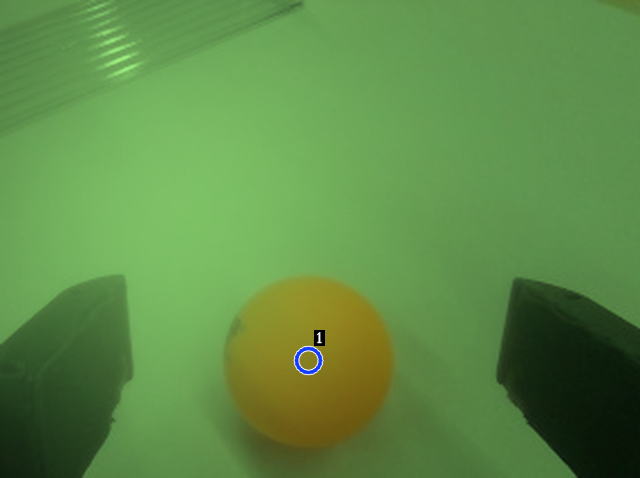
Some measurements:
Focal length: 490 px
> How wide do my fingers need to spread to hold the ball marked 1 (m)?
Approximately 0.037 metres.
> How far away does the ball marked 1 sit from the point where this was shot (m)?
Approximately 0.101 metres.
